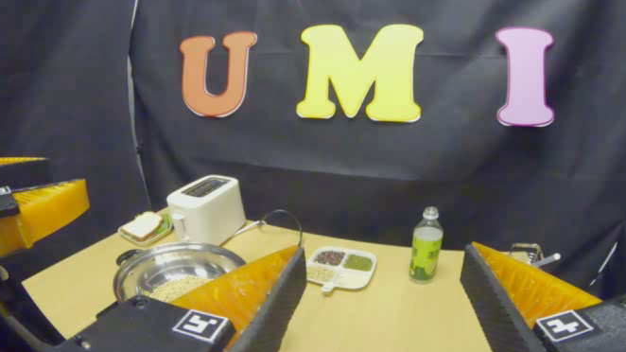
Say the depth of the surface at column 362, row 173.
approximately 85.3 centimetres
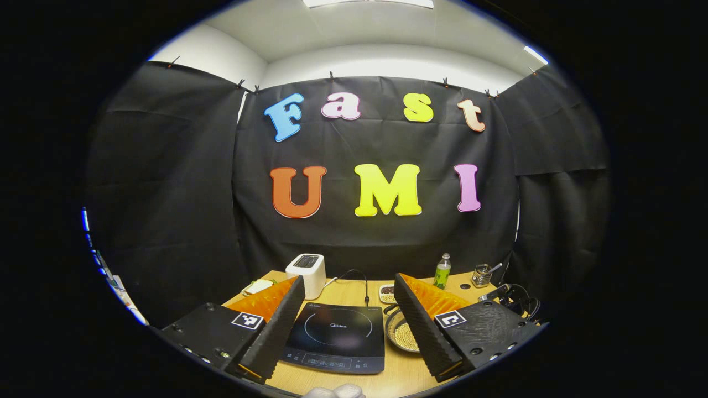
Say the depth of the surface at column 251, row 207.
approximately 86.8 centimetres
